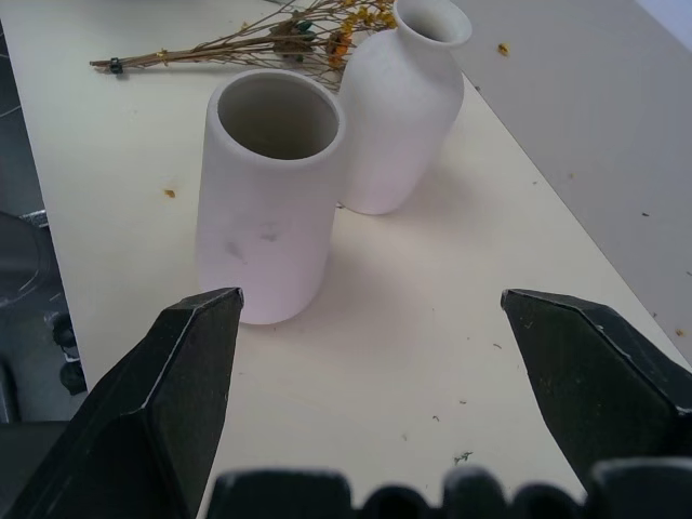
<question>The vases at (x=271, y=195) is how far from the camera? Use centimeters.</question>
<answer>17.3 cm.</answer>
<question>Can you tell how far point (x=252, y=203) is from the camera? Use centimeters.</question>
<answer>17.8 cm.</answer>
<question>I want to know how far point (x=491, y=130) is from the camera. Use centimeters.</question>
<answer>42.8 cm.</answer>
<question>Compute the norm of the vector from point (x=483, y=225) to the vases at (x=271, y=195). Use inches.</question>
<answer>9.5 in.</answer>
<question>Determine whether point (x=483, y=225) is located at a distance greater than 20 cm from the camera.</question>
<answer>Yes.</answer>
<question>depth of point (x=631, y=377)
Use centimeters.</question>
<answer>6.3 cm.</answer>
